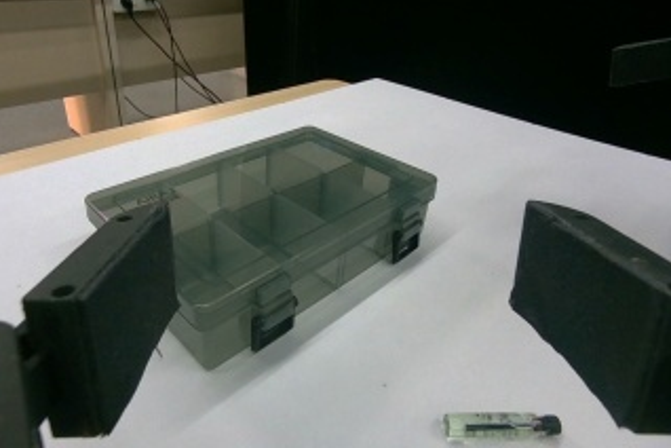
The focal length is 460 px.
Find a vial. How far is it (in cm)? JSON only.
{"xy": [501, 423], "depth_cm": 20.5}
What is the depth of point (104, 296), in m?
0.07
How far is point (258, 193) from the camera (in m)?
0.32
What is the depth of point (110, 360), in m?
0.07
